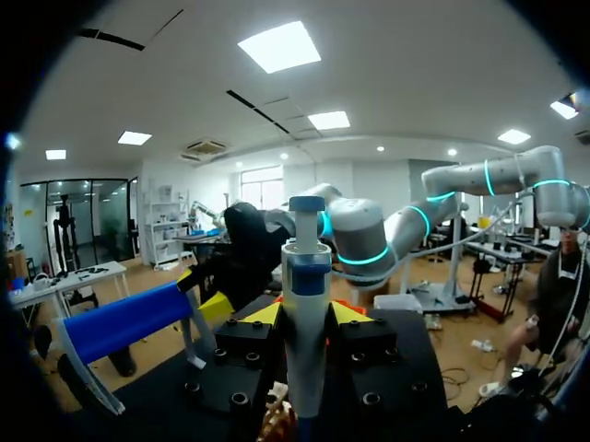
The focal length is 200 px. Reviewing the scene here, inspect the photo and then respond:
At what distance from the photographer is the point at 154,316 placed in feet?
0.765

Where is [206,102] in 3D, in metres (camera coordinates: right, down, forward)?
(-1.272, -1.668, 1.917)

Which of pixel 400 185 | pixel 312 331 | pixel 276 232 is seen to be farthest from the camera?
pixel 400 185

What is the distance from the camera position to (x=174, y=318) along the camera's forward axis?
26.9 cm

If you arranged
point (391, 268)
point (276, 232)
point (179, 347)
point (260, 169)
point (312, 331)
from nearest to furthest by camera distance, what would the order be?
1. point (312, 331)
2. point (276, 232)
3. point (391, 268)
4. point (179, 347)
5. point (260, 169)

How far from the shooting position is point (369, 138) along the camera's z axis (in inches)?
133.88

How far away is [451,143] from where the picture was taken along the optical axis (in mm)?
2863

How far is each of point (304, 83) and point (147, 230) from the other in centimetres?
428.9

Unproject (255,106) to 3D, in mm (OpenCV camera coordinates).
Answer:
(-680, -1737, 2281)

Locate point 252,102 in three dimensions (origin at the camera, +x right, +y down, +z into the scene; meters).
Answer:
(-0.702, -1.715, 2.153)

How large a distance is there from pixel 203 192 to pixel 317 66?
187.25 inches

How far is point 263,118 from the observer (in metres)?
2.684

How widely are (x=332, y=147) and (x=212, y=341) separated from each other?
4.390 m

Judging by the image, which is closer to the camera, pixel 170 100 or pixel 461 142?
pixel 170 100

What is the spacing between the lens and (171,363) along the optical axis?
13.58 inches

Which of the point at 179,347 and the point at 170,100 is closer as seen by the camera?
the point at 179,347

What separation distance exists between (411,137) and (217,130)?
11.856 feet

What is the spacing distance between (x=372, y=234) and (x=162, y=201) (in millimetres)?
4927

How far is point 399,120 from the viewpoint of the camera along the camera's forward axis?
8.557ft

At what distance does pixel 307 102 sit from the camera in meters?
2.281

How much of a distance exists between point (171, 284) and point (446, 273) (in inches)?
157.40

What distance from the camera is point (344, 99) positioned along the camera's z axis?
2.181 meters

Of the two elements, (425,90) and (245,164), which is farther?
(245,164)
